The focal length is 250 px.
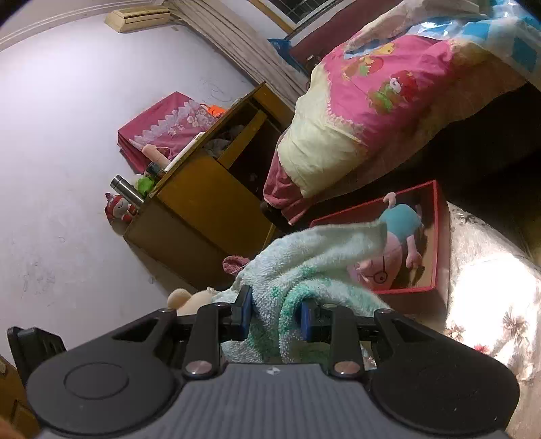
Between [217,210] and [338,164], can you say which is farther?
[217,210]

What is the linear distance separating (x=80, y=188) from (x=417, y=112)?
1370mm

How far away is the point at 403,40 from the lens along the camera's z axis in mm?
356

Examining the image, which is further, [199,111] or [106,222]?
[199,111]

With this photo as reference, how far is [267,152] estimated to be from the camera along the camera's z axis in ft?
5.375

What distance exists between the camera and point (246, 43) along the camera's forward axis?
2.116m

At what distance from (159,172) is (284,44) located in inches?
87.71

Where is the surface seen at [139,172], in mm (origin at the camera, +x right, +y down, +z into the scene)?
(-731, -347, 1213)

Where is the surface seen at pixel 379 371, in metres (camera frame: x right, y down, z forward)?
(0.026, 0.034, 0.052)

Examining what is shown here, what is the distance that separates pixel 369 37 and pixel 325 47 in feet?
6.267

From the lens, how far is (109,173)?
3.664 feet

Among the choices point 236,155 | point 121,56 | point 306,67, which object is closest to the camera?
point 236,155

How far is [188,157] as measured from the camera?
3.098ft

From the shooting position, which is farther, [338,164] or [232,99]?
[232,99]

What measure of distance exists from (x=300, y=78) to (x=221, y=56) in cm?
97.4

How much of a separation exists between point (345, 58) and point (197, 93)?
1.499m

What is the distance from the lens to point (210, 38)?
2.119m

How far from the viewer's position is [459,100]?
0.318 meters

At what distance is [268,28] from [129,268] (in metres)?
2.763

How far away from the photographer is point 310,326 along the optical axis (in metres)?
0.092

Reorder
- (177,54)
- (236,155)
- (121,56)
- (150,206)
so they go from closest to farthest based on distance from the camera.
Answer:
(150,206), (236,155), (121,56), (177,54)

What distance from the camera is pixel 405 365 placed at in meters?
0.053

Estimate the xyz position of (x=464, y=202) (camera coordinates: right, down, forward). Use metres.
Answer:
(0.362, -0.063, 0.376)
